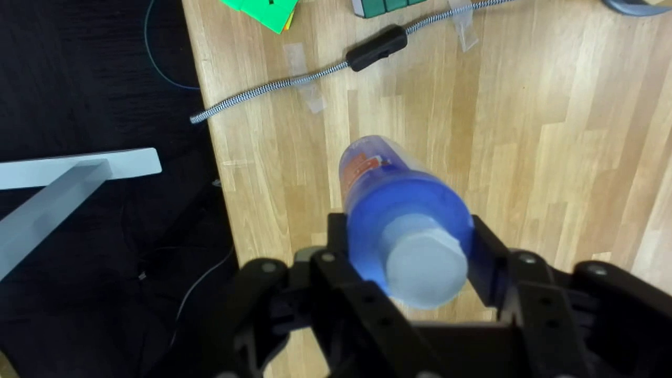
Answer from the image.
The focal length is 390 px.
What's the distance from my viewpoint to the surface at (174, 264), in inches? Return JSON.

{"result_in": 51.8}

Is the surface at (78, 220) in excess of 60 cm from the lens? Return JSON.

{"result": true}

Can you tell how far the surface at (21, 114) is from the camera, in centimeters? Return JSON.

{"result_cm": 106.0}

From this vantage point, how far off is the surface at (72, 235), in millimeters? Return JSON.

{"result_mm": 1234}

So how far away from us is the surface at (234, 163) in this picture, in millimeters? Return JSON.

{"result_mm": 427}

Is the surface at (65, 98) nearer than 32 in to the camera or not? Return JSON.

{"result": false}

